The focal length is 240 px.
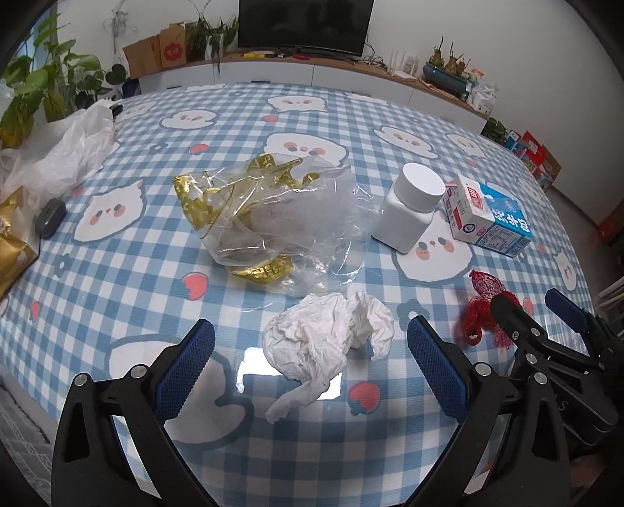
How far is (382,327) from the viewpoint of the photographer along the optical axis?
118 millimetres

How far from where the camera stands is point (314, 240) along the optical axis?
0.154 metres

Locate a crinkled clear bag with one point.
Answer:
(273, 222)

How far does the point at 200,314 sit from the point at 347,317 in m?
0.101

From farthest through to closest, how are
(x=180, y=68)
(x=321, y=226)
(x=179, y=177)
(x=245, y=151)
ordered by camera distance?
(x=180, y=68), (x=245, y=151), (x=321, y=226), (x=179, y=177)

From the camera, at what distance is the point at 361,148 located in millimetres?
284

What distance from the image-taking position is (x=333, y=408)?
13.1cm

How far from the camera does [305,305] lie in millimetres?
146

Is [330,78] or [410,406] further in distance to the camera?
[330,78]

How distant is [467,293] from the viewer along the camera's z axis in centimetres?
18.8

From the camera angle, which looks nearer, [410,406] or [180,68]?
[410,406]

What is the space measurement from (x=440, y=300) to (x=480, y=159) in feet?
1.153

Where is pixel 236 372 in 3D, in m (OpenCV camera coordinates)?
(-0.047, 0.075, 0.136)

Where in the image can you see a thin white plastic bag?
(66, 156)

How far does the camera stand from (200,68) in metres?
0.946

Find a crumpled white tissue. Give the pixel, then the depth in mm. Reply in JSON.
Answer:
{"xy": [324, 339], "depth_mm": 127}

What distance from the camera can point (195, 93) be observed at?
0.361 meters

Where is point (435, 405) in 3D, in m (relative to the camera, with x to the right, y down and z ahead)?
(0.092, 0.110, 0.133)

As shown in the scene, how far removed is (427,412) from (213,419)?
0.146m

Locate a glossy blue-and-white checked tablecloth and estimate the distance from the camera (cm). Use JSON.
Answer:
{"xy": [136, 273], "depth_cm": 16.1}

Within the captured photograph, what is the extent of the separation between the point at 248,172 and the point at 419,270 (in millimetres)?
158
